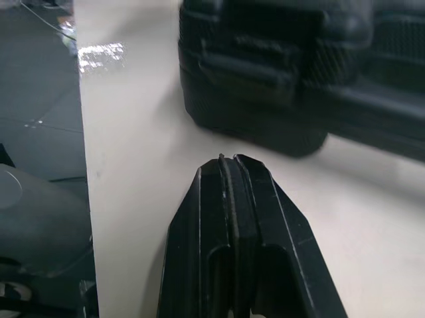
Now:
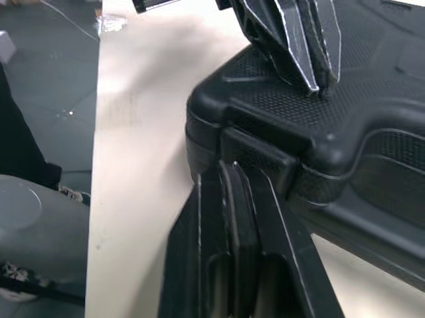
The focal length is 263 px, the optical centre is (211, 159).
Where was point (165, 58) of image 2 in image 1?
[145, 15]
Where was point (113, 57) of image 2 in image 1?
[87, 16]
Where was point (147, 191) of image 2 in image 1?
[140, 125]
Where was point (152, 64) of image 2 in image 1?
[131, 20]
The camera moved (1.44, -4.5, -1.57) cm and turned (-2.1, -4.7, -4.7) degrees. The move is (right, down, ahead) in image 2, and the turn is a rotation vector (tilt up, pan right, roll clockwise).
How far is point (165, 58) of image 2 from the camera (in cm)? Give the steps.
Same point in image 1: (145, 15)
Lens distortion: small
Without the rotation = (145, 15) rotated by (2.1, 4.7, 4.7) degrees = (179, 0)
Disparity in y = 0 − 58 = -58 px
Pixels from centre = 0 − 159 = -159 px
Depth = (focal length × move down − pixels from centre × move ahead) / disparity = (263 × (-4.5) − (-159) × (-1.57)) / (-58) = (-1183.5 − 249.63) / (-58) = -1433.13 / (-58) = 24.7 cm
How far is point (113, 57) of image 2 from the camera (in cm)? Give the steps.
Same point in image 1: (87, 16)
Lens distortion: small
Without the rotation = (87, 16) rotated by (2.1, 4.7, 4.7) degrees = (122, -1)
Disparity in y = -1 − 57 = -58 px
Pixels from centre = -1 − 159 = -160 px
Depth = (focal length × move down − pixels from centre × move ahead) / disparity = (263 × (-4.5) − (-160) × (-1.57)) / (-58) = (-1183.5 − 251.2) / (-58) = -1434.7 / (-58) = 24.7 cm
